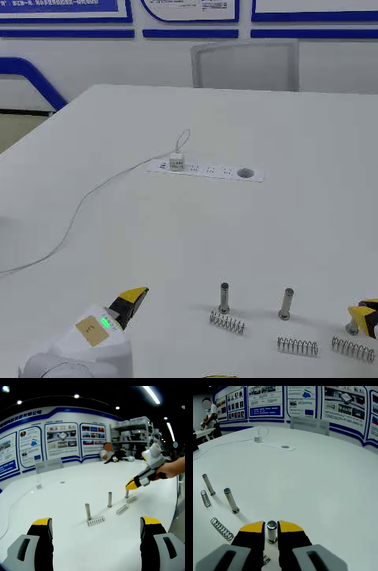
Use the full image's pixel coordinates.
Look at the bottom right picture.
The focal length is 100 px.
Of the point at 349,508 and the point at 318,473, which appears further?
the point at 318,473

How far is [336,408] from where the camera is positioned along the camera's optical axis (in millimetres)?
1410

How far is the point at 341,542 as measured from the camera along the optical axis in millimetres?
135

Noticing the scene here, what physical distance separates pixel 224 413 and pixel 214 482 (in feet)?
13.675

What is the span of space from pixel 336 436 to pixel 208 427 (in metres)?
3.039

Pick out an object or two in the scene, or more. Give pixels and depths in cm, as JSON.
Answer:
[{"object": "end pin", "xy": [272, 532], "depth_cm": 10.8}]

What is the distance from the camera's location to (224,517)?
16.0cm

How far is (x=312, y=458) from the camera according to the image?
0.396m

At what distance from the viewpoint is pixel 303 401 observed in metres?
1.618

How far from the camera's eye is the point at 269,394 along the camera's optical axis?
178.9 cm

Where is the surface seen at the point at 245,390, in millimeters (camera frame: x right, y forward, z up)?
(-1039, 1911, 2554)

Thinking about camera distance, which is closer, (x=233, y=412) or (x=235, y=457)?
(x=235, y=457)

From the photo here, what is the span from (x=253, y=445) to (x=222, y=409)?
4.058m

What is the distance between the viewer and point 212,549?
10.2 cm

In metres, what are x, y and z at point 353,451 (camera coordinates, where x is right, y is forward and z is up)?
(0.466, 0.548, 0.168)

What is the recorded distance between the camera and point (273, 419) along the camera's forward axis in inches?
85.98

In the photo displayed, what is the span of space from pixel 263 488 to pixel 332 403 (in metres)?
2.089

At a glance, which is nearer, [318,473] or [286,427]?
[318,473]
